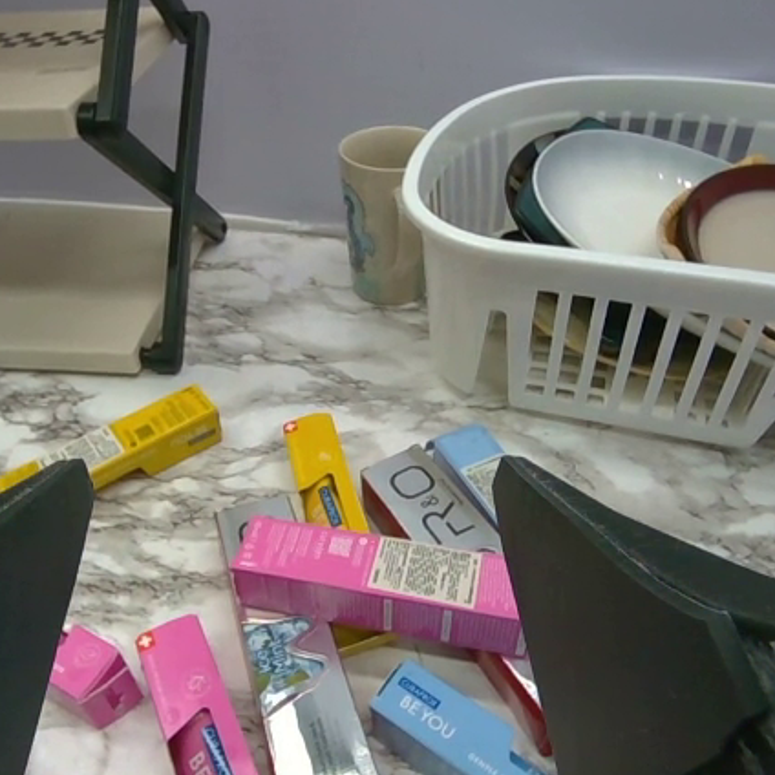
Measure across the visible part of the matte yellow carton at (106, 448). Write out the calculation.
Real size ≈ 4.1 cm
Endpoints: (97, 428), (120, 478)
Size in the image = √((120 − 97)² + (478 − 428)²) = 55 px
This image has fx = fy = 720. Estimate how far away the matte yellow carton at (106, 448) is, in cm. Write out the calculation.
Distance from the camera = focal length × real size / size in the image = 720 × 4.1 / 55 = 53.7 cm
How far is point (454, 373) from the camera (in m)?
0.566
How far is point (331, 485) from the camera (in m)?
0.472
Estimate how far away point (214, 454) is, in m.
0.543
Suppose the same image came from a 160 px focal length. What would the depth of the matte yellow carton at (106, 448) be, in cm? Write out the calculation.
Distance from the camera = focal length × real size / size in the image = 160 × 4.1 / 55 = 11.9 cm
